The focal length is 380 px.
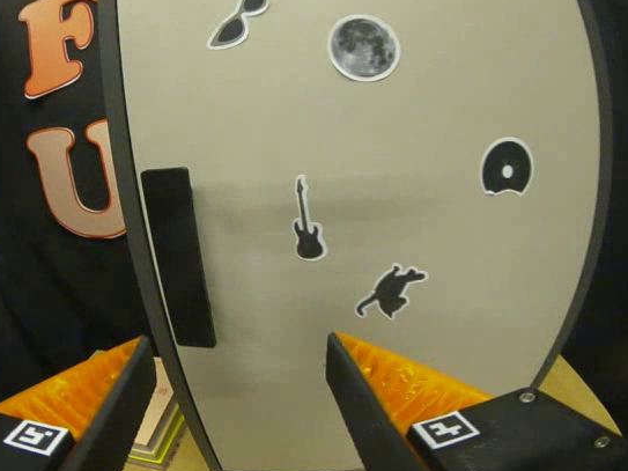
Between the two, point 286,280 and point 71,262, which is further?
point 71,262

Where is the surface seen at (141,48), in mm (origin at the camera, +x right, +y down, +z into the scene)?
(-117, -150, 215)

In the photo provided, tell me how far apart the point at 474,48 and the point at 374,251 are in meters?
0.186

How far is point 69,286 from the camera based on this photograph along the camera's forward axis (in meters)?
0.810

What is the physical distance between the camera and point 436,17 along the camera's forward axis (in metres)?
0.216

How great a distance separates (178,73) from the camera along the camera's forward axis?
22.4 centimetres

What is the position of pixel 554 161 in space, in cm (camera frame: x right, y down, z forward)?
(19.9, -5.7, 25.7)

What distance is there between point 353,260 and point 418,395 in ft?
0.570

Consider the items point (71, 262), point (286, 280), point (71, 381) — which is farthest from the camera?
point (71, 262)

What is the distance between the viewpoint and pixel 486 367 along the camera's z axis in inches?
12.92

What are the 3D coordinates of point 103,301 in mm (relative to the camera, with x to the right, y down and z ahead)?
(-511, 207, 831)

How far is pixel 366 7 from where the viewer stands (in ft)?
0.698

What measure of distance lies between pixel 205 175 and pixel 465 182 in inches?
7.35

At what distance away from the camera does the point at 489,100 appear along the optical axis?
23.9 centimetres

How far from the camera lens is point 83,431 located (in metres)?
0.075

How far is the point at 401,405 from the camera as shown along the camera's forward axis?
0.104 m

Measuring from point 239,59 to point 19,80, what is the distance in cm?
75.9

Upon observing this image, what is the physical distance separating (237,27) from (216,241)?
175 millimetres

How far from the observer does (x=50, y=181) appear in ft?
2.278

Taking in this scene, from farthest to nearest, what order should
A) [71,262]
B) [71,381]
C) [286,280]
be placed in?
[71,262]
[286,280]
[71,381]

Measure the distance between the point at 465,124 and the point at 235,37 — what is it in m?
0.175

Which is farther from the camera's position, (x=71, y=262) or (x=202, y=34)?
(x=71, y=262)

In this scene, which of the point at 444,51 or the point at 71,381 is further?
the point at 444,51
